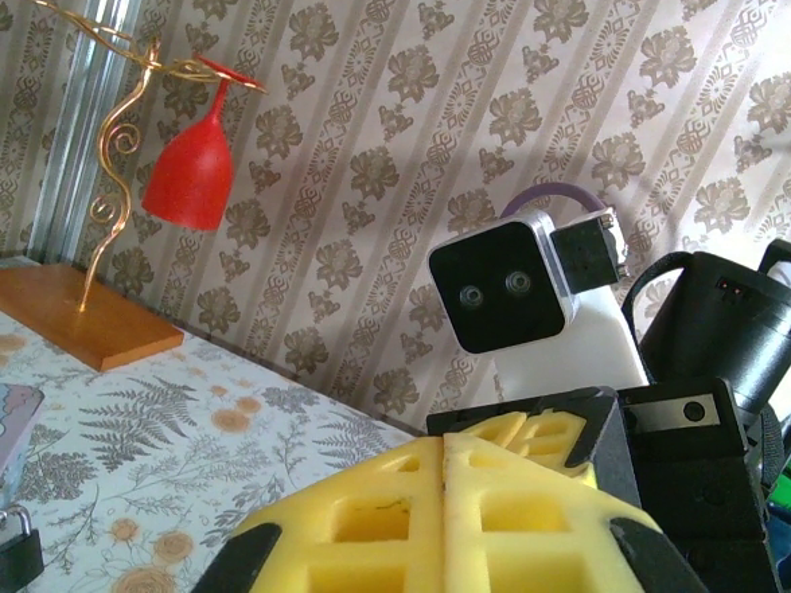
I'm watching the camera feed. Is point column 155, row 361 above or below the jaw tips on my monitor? In the 2D image, point column 155, row 361 is above the jaw tips.
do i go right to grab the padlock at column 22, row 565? No
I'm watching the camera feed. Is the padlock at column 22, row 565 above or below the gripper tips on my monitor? In the picture, the padlock at column 22, row 565 is below the gripper tips.
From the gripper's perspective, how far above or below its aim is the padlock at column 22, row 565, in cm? It's 23.8 centimetres down.
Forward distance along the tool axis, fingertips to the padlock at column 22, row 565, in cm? 14.3 centimetres.
